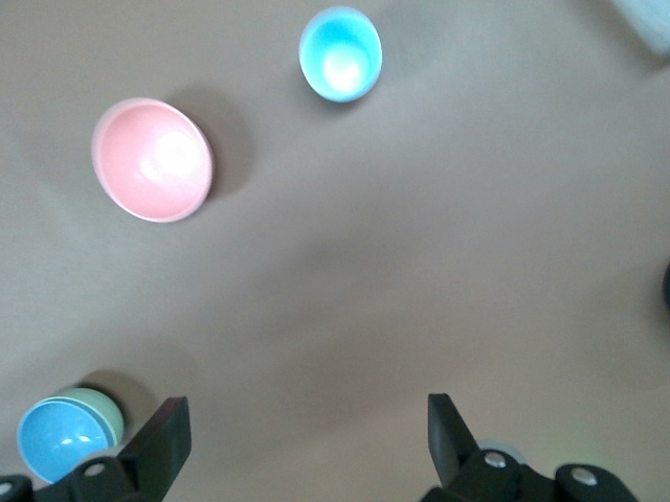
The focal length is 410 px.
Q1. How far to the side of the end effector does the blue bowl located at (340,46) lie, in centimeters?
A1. right 1.7 centimeters

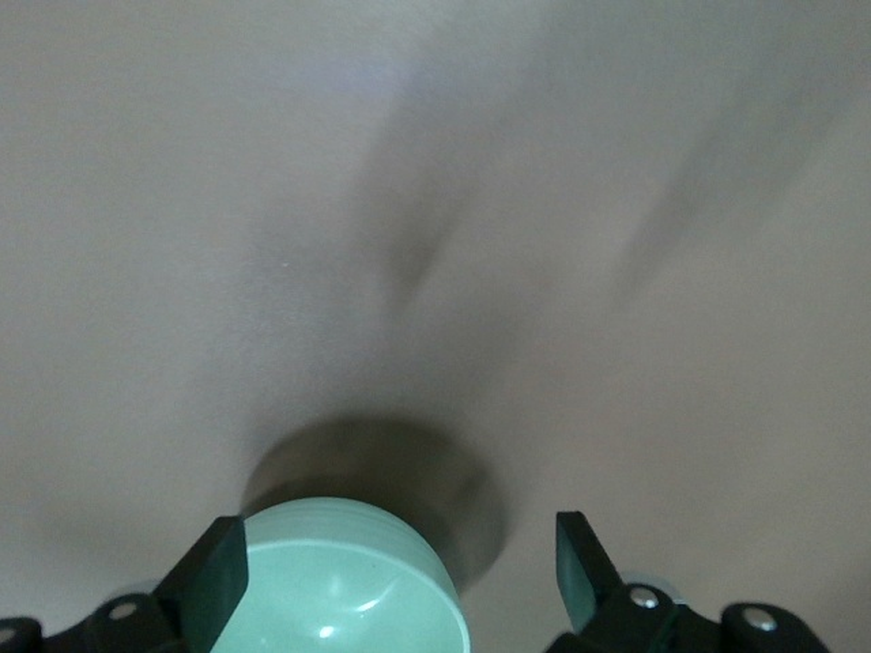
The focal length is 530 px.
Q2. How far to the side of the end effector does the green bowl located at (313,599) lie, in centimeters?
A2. left 4.9 centimeters

